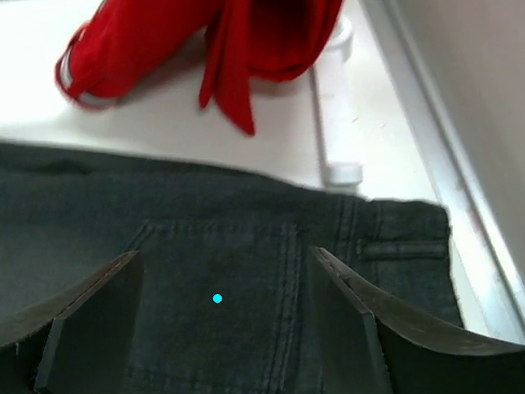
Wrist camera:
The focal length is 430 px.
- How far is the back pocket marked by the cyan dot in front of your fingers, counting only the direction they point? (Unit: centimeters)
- Close to 5.9 centimetres.
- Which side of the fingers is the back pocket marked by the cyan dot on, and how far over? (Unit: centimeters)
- My estimate is 1.0 centimetres left.
